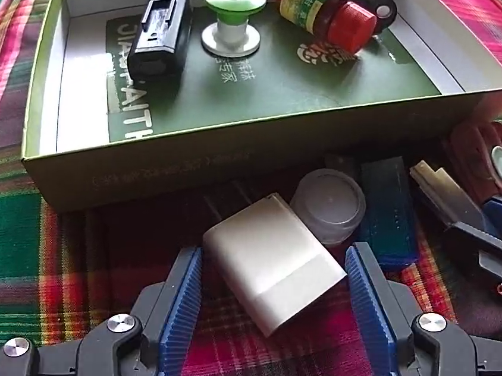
If the arm must grab whichever item is horizontally nearer the right edge of the image, which does it take, the green-topped spool @ (231, 21) or the red-capped bottle @ (325, 12)?
Answer:
The red-capped bottle.
If a robot mixed up left and right and fetched what it thought was the right one of the red-capped bottle @ (325, 12) and the green-topped spool @ (231, 21) in this image, which would it bring, the red-capped bottle @ (325, 12) or the green-topped spool @ (231, 21)?
Answer:
The green-topped spool.
If the round white jar @ (329, 205) were shoved to the right across the picture, would it head toward the middle or the edge?
Answer:
The edge.
Suppose a leash fixed at the camera lets a toy go as far as the red-capped bottle @ (325, 12) at most. Could the toy get to the white charger block @ (273, 268)?
Answer:
Yes.
